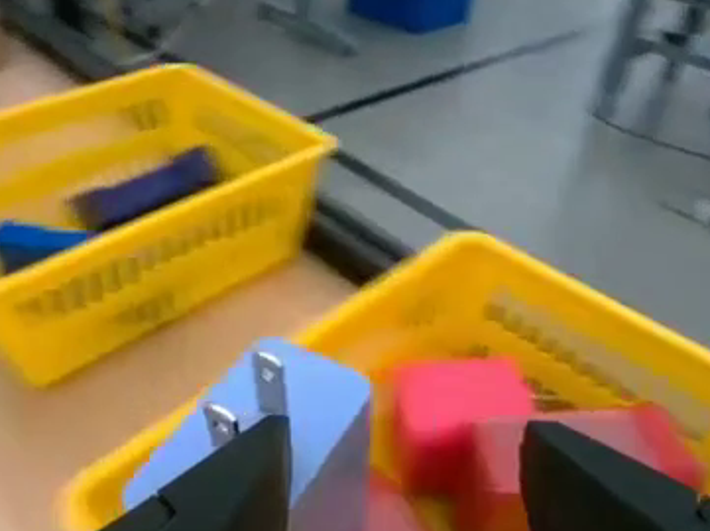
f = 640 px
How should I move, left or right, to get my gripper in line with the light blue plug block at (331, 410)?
Left.

